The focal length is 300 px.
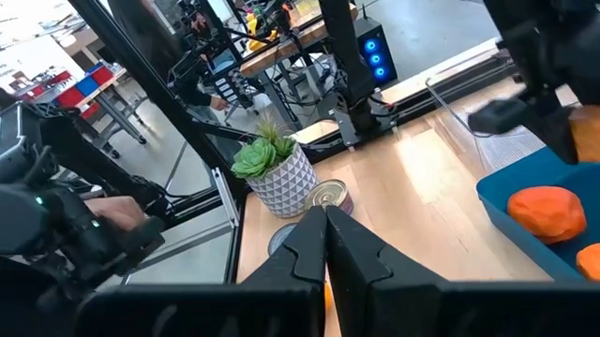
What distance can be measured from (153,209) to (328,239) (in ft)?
2.774

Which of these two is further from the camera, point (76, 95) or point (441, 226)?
point (76, 95)

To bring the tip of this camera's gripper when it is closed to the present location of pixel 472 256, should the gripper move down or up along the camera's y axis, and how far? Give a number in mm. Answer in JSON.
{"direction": "down", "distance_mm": 104}

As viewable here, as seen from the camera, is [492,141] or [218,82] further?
[218,82]

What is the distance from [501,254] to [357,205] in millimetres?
247

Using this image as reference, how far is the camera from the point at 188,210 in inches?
33.56

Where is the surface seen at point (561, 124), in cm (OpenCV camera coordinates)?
(26.3, -4.2, 30.2)

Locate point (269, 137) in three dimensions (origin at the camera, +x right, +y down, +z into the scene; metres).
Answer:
(-0.059, -0.059, 0.612)

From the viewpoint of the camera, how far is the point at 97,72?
13.622ft

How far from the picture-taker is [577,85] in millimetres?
294

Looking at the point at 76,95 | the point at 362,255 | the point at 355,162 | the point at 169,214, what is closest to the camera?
the point at 362,255

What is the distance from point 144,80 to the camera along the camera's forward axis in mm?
617

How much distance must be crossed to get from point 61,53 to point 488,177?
583.3 cm

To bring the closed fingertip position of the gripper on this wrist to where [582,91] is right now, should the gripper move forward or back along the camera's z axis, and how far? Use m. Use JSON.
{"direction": "forward", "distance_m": 0.185}

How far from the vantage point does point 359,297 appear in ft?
0.221

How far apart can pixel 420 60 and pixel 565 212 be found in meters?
2.644

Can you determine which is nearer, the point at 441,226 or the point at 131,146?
the point at 441,226

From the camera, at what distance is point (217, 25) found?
1.917 meters

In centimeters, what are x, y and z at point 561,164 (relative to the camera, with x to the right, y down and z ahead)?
(36.4, -0.3, 41.9)

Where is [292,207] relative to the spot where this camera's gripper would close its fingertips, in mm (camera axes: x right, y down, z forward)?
(-22, 65, 516)

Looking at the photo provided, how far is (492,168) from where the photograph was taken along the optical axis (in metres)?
0.502

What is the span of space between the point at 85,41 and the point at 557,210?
5.997 metres

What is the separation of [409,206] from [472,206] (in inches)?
3.81

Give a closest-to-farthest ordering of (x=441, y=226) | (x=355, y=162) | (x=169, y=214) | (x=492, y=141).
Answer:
(x=441, y=226), (x=492, y=141), (x=355, y=162), (x=169, y=214)

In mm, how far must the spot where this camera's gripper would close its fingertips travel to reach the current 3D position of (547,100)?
310

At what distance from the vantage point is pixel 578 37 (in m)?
0.280

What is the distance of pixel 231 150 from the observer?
720 millimetres
